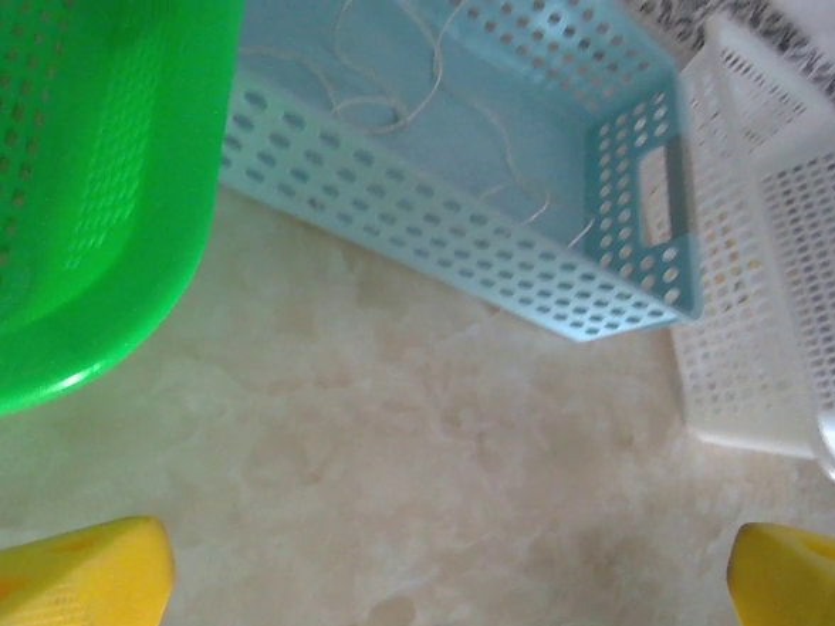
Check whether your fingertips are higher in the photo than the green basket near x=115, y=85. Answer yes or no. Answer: No
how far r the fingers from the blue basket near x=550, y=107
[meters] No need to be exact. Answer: About 0.41 metres
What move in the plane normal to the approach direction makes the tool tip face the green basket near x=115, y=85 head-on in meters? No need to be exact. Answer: Left by 0.13 metres, up by 0.07 metres
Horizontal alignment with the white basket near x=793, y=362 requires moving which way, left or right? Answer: Right
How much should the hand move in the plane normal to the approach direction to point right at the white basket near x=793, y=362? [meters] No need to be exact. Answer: Right by 0.21 metres, down by 0.09 metres
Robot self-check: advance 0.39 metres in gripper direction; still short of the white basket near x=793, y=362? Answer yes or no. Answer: No
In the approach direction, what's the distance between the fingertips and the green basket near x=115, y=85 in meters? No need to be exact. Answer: About 0.16 metres
